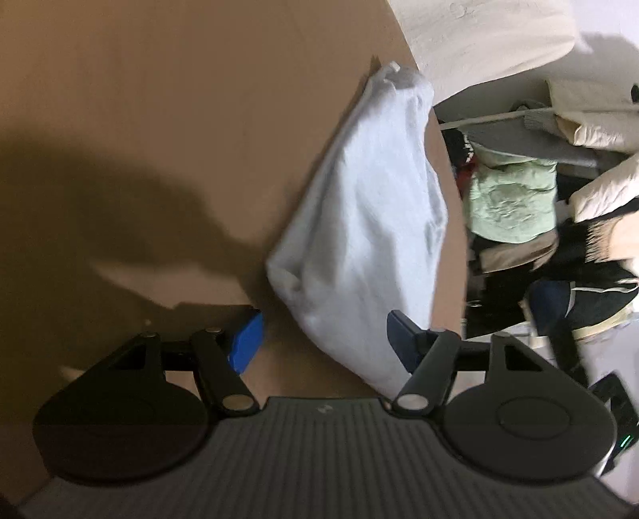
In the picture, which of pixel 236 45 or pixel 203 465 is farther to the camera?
pixel 236 45

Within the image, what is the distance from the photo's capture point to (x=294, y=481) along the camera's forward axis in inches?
1.68

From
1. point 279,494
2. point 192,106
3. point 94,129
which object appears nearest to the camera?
point 279,494

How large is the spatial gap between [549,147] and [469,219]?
518 millimetres

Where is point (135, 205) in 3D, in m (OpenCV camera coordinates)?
(-0.080, -0.022, 0.108)

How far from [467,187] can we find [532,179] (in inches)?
11.93

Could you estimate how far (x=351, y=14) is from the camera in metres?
0.31

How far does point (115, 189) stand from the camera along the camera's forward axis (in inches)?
3.93

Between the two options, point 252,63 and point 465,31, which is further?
point 465,31

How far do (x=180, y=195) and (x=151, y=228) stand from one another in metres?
0.02

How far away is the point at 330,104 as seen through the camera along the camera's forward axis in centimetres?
23.8

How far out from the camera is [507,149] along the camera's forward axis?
908 mm

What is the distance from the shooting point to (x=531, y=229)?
1117 millimetres

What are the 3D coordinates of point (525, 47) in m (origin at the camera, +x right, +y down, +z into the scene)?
(0.627, -0.650, 0.587)

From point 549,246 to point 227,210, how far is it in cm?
152.1

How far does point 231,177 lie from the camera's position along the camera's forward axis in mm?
151

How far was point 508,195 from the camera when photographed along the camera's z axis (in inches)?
43.73

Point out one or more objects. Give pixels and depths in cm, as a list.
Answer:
- brown table (140,120): 10.7 cm
